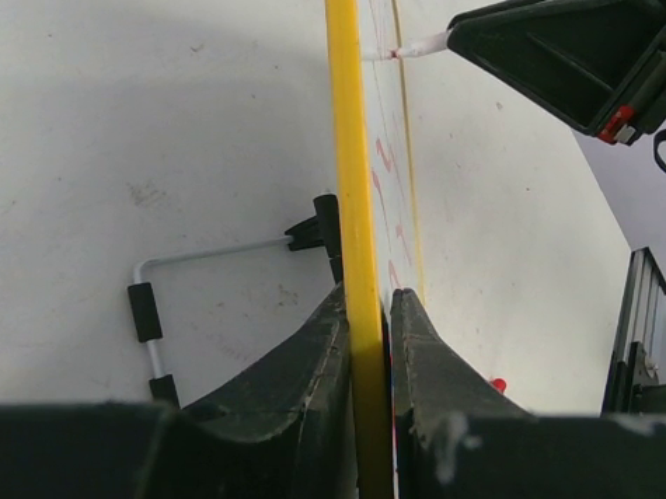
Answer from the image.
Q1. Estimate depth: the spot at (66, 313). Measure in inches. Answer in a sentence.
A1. The estimated depth of the spot at (66, 313) from the camera is 10.5 in.

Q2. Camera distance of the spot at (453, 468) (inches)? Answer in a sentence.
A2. The camera's distance to the spot at (453, 468) comes out to 1.3 in.

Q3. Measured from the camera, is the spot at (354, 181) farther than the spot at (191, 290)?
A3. No.

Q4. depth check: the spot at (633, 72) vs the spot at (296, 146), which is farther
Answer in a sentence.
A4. Of the spot at (633, 72) and the spot at (296, 146), the more distant from the viewpoint is the spot at (296, 146).

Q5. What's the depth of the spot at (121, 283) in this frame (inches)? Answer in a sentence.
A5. Relative to the camera, the spot at (121, 283) sits at a depth of 11.4 in.

